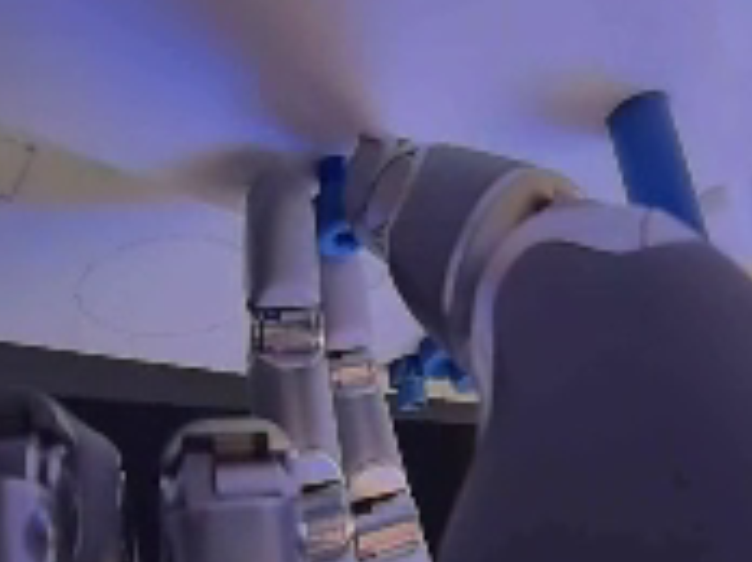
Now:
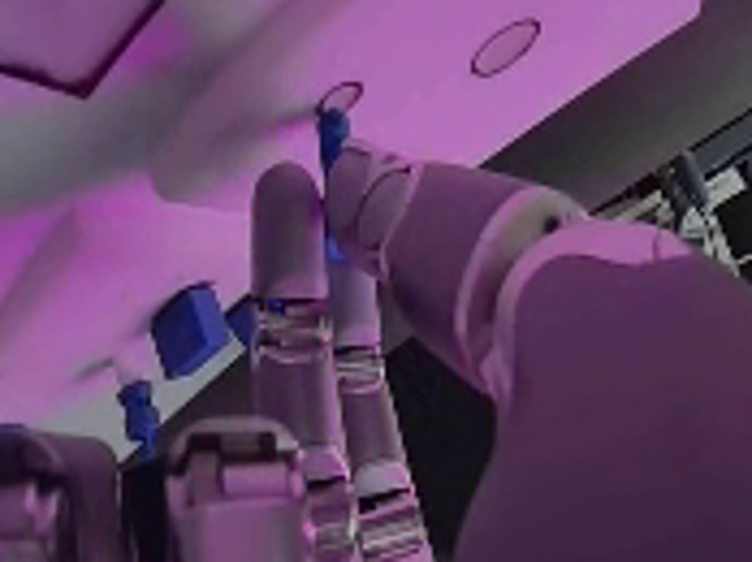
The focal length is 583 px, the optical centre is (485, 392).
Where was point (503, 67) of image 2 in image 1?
out of view
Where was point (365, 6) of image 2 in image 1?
out of view
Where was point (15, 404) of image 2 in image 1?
hidden
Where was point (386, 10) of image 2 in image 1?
out of view
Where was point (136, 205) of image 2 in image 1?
out of view
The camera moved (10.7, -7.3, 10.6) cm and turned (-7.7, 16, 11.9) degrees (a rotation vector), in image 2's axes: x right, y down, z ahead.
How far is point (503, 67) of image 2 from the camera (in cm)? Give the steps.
Same point in image 1: out of view, so can't triangulate
Depth by eye ≈ 16.2 cm
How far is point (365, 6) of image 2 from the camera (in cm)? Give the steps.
Same point in image 1: out of view, so can't triangulate
Depth by eye ≈ 10.0 cm
